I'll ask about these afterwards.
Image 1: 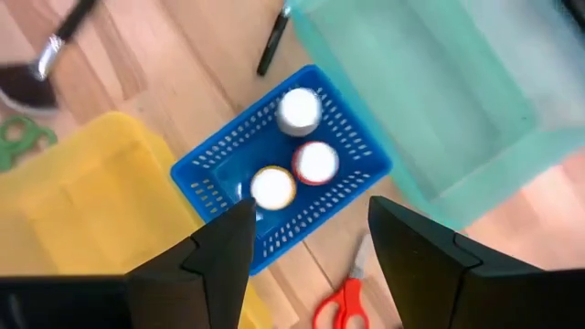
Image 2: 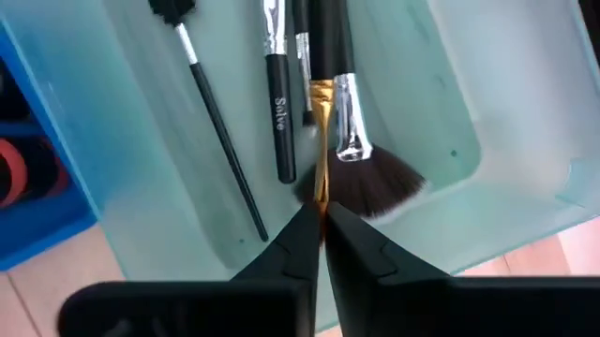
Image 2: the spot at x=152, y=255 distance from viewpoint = 17.4 cm
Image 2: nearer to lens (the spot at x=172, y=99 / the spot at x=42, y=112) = The spot at x=42, y=112
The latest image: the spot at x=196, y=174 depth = 17.1 cm
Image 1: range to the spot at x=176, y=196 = 30.1 cm
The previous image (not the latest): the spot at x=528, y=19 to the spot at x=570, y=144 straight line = 15.2 cm
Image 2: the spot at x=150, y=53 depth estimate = 16.5 cm
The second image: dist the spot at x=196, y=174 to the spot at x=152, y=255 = 5.4 cm
